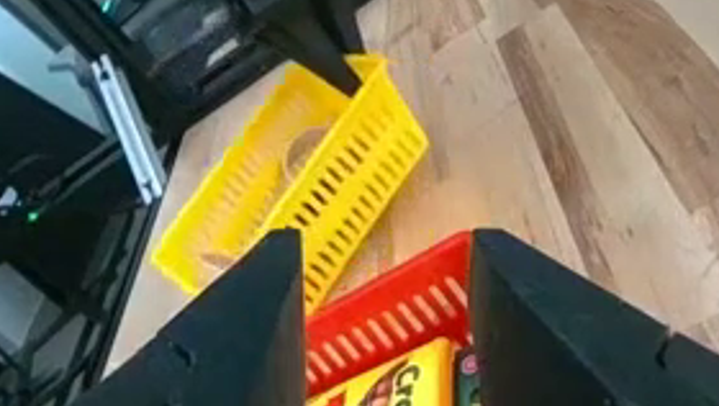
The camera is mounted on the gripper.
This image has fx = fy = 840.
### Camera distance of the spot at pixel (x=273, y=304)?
about 3.3 in

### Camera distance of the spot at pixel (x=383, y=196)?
about 18.0 in

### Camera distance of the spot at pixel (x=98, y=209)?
about 35.1 in

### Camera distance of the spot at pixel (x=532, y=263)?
about 3.7 in

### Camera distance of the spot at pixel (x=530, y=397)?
about 3.4 in

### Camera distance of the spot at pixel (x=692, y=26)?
about 16.0 in

